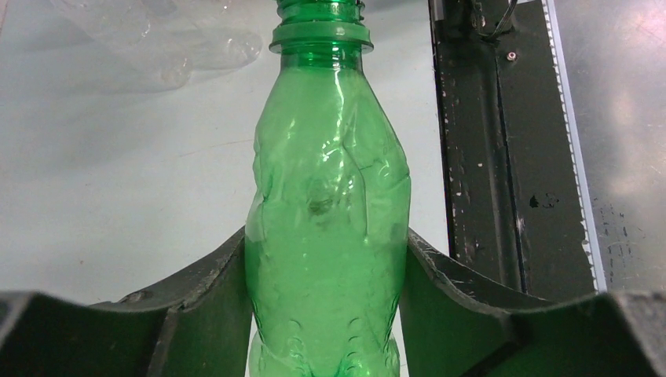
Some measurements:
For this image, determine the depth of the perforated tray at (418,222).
The camera can't see the perforated tray from here.
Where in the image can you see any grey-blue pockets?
The camera can't see the grey-blue pockets from here.
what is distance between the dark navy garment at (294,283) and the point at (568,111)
The camera can't see the dark navy garment from here.
Find a bottle. Give the pixel, then the depth in inches.
(326,220), 3.6 in
Work out how far the point at (525,71) is from the camera's viewpoint.
Roughly 14.4 in.
